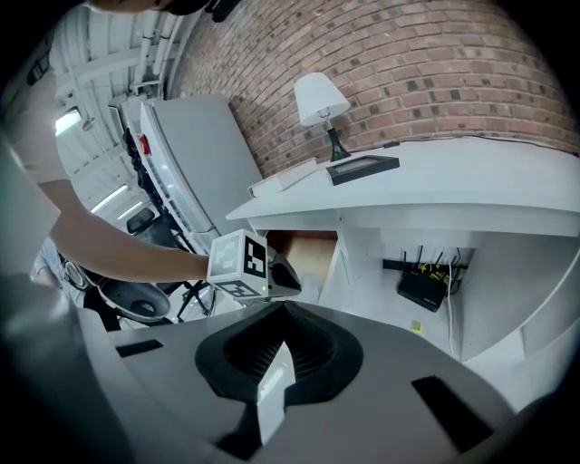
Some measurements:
Prompt: Guess how far the point at column 381, row 128 is from the lens.
Response: approximately 454 mm

Prompt: Determine whether the point at column 383, row 264 is located at a distance greater than 500 mm from the camera. Return a boolean.
Response: true

Prompt: distance from the point at column 304, row 175 to the point at column 368, row 122?
Response: approximately 441 mm

Prompt: Does the point at column 205, row 304 lie farther from the camera than the point at column 378, row 115? Return a boolean.
Response: true

Prompt: closer one? the point at column 246, row 263 / the point at column 304, row 175
Response: the point at column 246, row 263

Prompt: So how far is the point at column 383, row 264 from the point at column 205, row 304?
Response: approximately 1688 mm

Prompt: depth of the point at column 368, row 122
Response: approximately 473 mm

